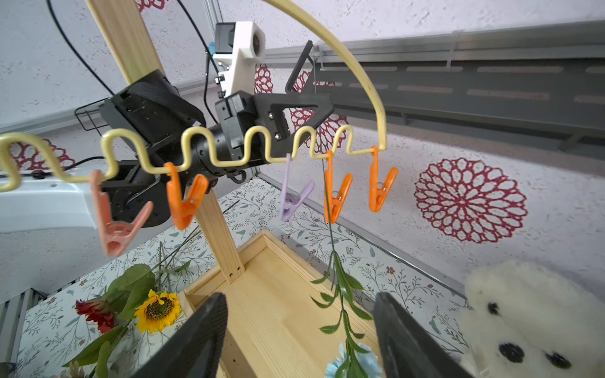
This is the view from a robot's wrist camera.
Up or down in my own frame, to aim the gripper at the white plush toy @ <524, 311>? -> Down.
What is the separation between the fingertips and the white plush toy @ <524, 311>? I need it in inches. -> Roughly 10.7 inches.
